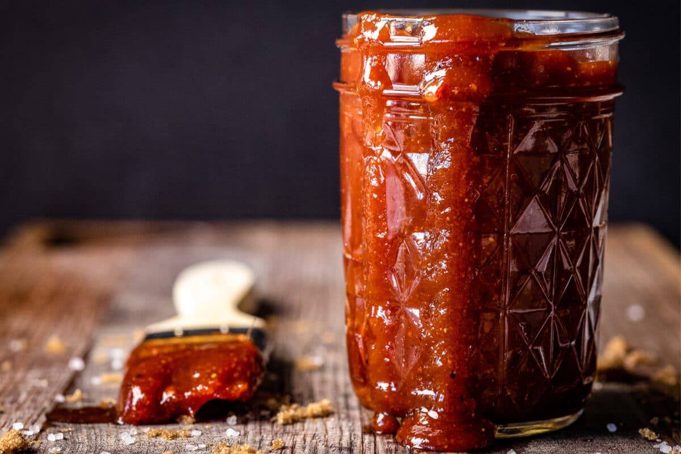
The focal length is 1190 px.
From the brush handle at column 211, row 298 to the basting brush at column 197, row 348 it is 0.049 meters.
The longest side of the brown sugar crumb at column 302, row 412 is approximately 0.017 meters.
